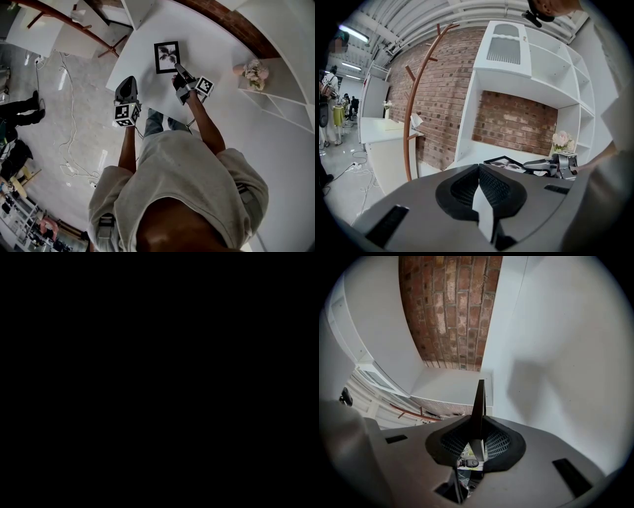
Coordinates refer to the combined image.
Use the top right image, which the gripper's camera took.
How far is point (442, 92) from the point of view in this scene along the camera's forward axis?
2.358 ft

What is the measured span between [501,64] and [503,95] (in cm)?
33.5

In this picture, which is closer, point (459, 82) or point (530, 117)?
point (530, 117)

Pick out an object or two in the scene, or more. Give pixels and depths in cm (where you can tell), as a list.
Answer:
- flowers (560, 140)
- coat stand (411, 101): 31.1 cm
- brick wall (515, 120): 60.5 cm

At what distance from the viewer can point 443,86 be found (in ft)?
2.353

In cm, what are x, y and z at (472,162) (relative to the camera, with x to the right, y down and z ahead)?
(-3.0, 20.9, 41.5)

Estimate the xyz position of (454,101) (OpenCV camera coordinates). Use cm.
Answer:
(-23.0, -25.0, 69.6)

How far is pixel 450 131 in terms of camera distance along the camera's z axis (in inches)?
27.94

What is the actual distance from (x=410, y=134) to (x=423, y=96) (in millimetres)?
493

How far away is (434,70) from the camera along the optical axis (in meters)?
0.740

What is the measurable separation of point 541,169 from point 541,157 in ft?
1.604

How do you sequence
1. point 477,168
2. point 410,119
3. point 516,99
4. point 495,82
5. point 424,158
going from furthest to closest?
point 424,158
point 516,99
point 495,82
point 410,119
point 477,168

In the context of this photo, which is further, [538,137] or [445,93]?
[445,93]

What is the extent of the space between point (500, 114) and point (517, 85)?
284 mm

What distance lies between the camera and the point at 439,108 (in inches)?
28.68

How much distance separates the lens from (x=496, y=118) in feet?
2.073

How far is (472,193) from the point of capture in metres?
0.086

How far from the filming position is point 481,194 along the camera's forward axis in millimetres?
208
